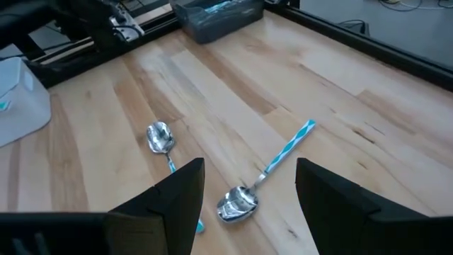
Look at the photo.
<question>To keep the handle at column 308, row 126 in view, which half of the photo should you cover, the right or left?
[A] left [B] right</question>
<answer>A</answer>
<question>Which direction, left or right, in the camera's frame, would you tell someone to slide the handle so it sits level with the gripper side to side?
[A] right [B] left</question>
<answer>B</answer>
